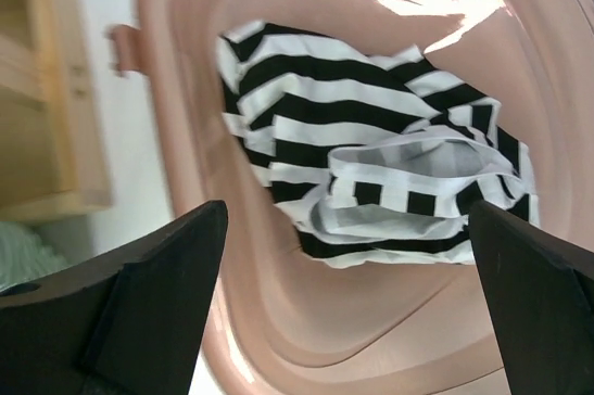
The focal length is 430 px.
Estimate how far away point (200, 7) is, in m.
0.373
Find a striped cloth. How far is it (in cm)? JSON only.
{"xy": [375, 151], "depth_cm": 31.7}
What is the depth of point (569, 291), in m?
0.083
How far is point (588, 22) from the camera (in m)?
0.311
